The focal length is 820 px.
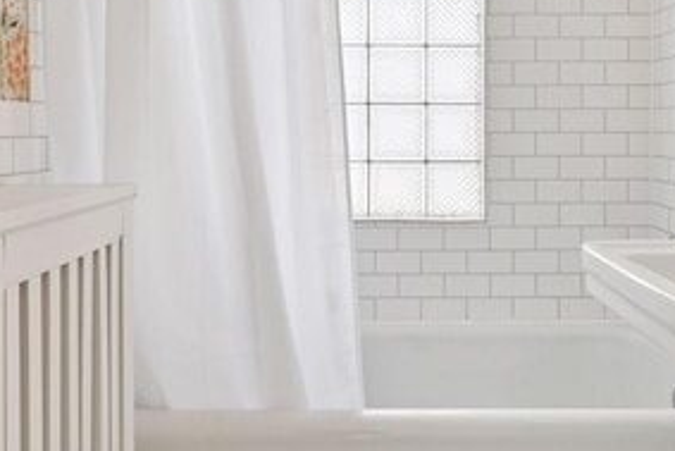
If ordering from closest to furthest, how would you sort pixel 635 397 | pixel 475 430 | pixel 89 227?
1. pixel 89 227
2. pixel 475 430
3. pixel 635 397

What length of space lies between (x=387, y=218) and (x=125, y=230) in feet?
5.52

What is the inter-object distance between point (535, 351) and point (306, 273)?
1221mm

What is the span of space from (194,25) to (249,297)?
0.66 meters

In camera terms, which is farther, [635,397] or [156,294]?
[635,397]

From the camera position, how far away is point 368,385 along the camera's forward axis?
2.97 meters

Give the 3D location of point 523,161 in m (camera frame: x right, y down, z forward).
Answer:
(0.70, -0.24, 3.04)

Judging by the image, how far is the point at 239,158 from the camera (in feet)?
6.36

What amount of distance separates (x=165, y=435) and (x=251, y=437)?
19cm

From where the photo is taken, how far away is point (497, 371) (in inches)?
114

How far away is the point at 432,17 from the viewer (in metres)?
3.07

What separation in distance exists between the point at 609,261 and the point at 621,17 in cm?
169

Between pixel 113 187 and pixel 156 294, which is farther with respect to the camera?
pixel 156 294

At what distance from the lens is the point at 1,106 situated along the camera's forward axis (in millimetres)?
1818

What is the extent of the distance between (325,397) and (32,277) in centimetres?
104

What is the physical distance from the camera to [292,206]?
1979mm

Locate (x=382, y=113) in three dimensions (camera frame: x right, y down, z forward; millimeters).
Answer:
(176, -435, 3129)

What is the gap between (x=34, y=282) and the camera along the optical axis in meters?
1.15

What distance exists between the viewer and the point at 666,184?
111 inches

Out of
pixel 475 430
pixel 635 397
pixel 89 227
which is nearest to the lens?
pixel 89 227

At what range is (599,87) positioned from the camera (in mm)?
2992

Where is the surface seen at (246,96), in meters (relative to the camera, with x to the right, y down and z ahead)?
(-0.21, -0.30, 1.91)

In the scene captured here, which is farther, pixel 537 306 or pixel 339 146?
pixel 537 306
